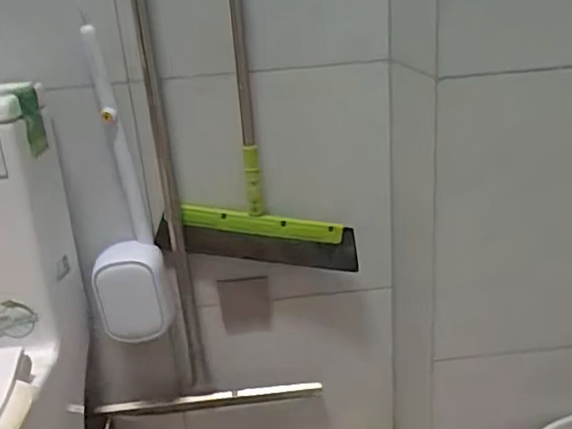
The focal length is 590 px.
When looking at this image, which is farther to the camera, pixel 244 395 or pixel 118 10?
pixel 244 395

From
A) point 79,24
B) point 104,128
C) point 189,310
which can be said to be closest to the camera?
point 79,24

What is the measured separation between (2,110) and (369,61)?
1.645 feet

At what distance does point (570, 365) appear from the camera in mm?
871

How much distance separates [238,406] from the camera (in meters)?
1.073

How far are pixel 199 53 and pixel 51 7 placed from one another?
0.234m

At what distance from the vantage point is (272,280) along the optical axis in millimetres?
964

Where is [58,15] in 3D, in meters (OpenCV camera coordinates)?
(-0.310, -0.272, 0.806)

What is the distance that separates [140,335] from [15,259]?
0.709 feet

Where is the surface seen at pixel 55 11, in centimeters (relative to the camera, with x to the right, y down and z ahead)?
(-32.1, -28.2, 82.2)

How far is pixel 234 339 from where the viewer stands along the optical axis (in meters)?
1.003

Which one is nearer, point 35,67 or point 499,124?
point 499,124

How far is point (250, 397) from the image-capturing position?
103.3cm

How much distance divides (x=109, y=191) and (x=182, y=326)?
0.256 meters

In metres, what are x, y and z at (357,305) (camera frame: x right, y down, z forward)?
(0.124, 0.158, 1.024)

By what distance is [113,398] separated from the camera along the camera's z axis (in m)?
1.009

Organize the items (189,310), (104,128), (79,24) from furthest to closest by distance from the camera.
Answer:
(189,310) → (104,128) → (79,24)

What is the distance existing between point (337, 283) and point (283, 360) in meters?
0.164

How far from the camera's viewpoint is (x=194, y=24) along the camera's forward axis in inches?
29.10

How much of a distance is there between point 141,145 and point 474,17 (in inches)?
18.94

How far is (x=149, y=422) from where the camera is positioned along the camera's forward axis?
1.076m

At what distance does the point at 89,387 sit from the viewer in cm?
99.3

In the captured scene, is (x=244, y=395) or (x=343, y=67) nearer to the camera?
(x=343, y=67)
